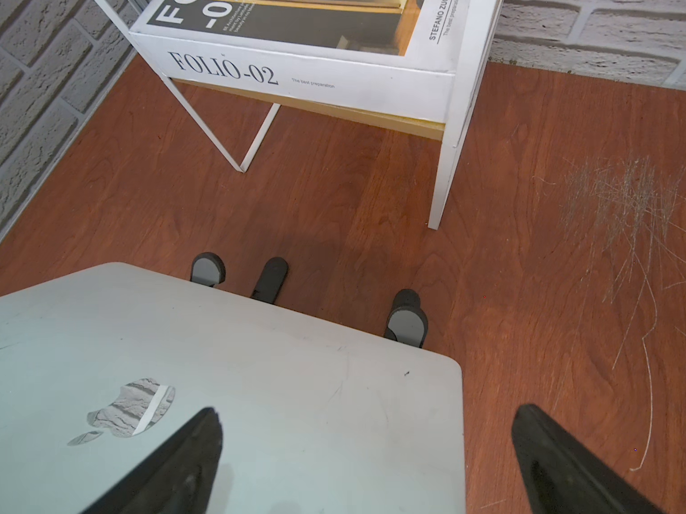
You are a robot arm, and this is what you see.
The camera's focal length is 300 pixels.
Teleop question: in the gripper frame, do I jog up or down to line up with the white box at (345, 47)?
Up
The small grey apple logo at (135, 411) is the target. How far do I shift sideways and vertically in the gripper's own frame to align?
Left by 11.8 centimetres; down by 4.4 centimetres
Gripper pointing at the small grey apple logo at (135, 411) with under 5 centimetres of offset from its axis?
Nope
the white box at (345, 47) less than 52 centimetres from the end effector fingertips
Yep
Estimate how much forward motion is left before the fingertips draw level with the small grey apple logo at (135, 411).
3.7 centimetres
